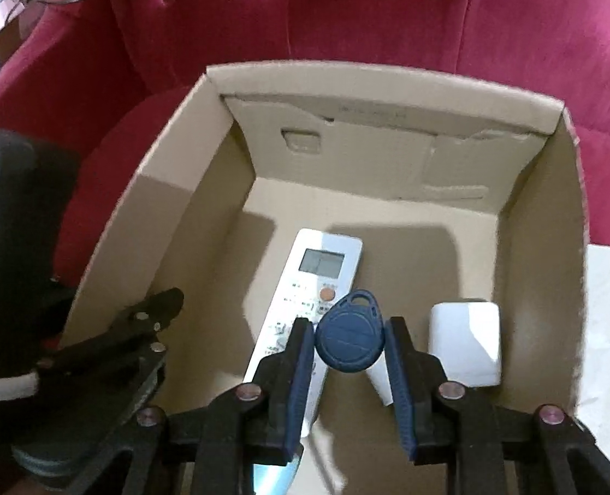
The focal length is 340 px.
Query: The spot at pixel (259, 448) and the spot at pixel (276, 303): how much farther off is the second one?
A) 5.8 in
B) 12.6 in
Result: A)
Query: what is distance of the spot at pixel (308, 184) to the camera
A) 15.3 in
B) 22.1 in
C) 10.5 in
Result: C)
Query: Of the spot at pixel (345, 258) and the spot at pixel (432, 411), which is a longer way from the camera?
A) the spot at pixel (432, 411)
B) the spot at pixel (345, 258)
Result: B)
Query: What's the 3D distance the spot at pixel (598, 274) to the spot at pixel (276, 303)?
A) 5.5 in
B) 15.4 in
C) 25.8 in
D) 9.2 in
Result: D)
Query: What distance separates the spot at pixel (598, 274) from the camera?
A) 6.9 in
B) 4.7 in
C) 15.1 in
D) 10.2 in
Result: A)
Query: Find the distance between the spot at pixel (427, 277) and the camera.
A) 16.5 in
B) 62.5 in
C) 8.5 in
D) 32.1 in
Result: C)
